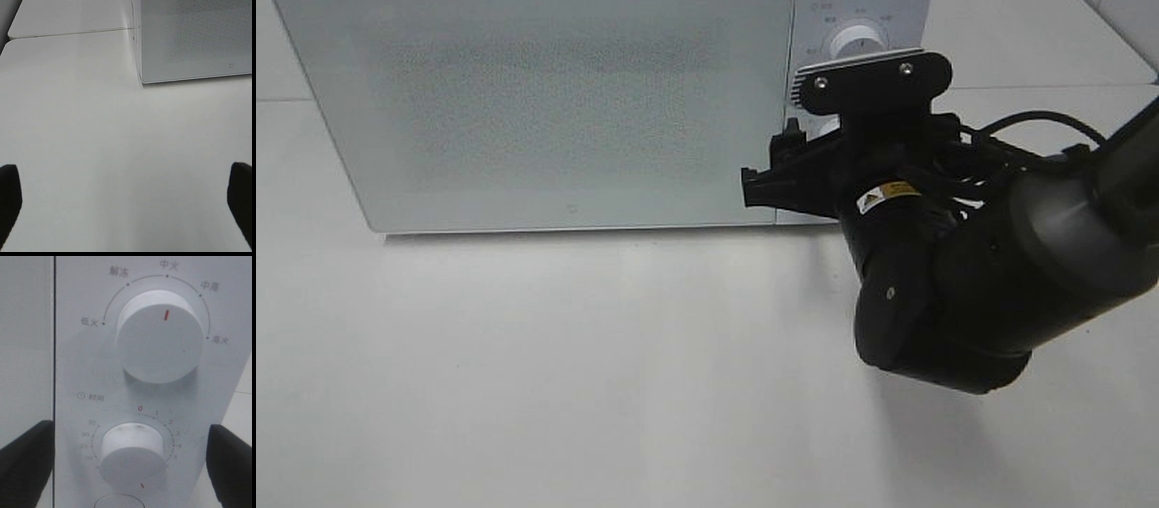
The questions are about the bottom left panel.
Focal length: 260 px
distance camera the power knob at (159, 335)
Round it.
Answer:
10 cm
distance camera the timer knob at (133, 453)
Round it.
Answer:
14 cm
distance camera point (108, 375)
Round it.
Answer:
13 cm
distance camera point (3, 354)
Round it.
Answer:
13 cm
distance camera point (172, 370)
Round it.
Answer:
11 cm
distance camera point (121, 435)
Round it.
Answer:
14 cm
